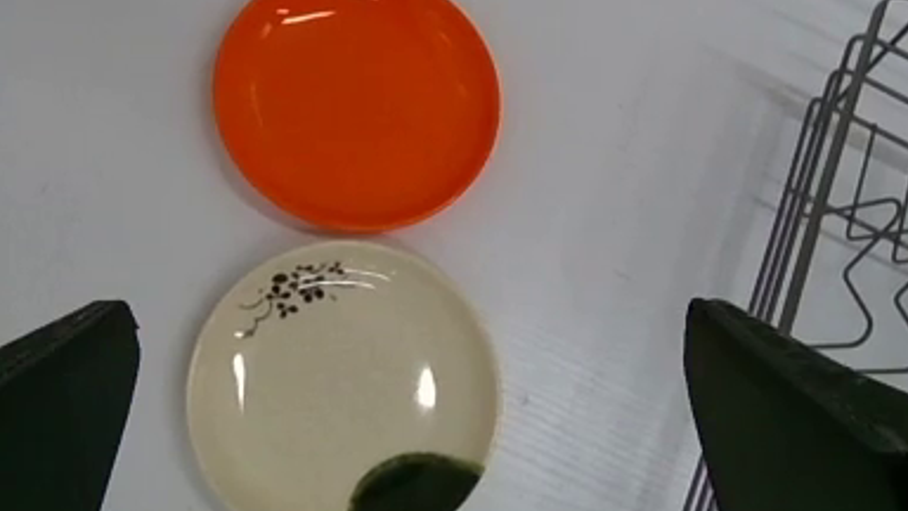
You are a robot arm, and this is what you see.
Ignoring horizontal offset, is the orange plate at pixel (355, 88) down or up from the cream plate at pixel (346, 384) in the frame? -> up
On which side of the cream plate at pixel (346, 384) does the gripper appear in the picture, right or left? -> right
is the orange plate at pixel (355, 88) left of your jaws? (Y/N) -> Y
